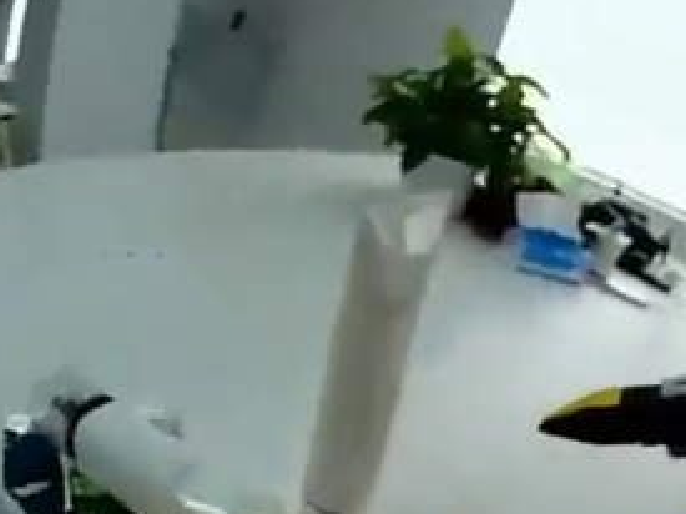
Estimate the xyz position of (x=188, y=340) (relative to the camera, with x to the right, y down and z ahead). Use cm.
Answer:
(-13.0, 6.5, 42.7)

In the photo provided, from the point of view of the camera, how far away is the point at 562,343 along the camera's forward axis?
0.596 metres

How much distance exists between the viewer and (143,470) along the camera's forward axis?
0.759 ft

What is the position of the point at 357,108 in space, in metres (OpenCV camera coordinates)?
(0.066, -0.817, 2.816)

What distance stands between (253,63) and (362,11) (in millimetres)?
757

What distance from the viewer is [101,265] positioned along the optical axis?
53.7 centimetres

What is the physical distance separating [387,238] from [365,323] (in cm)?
3.5

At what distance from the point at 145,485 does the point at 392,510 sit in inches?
5.84

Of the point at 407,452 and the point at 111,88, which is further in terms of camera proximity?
the point at 111,88

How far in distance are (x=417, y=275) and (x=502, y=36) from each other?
8.134 feet

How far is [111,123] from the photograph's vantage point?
2.669 metres

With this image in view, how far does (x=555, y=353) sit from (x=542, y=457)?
0.220 meters

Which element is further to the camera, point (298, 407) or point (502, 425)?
point (502, 425)

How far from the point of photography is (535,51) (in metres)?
2.252

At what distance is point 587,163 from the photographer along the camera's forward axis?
2204 mm

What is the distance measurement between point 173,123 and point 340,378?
11.799 feet

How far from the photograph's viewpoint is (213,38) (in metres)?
3.170

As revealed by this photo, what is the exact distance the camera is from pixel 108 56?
2458 millimetres

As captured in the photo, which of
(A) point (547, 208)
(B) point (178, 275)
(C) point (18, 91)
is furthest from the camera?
(C) point (18, 91)

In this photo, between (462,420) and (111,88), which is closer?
(462,420)

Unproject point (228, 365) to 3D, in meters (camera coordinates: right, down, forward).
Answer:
(-0.091, 0.082, 0.404)

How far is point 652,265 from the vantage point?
1263 millimetres

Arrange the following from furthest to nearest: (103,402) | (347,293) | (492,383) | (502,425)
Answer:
1. (492,383)
2. (502,425)
3. (103,402)
4. (347,293)
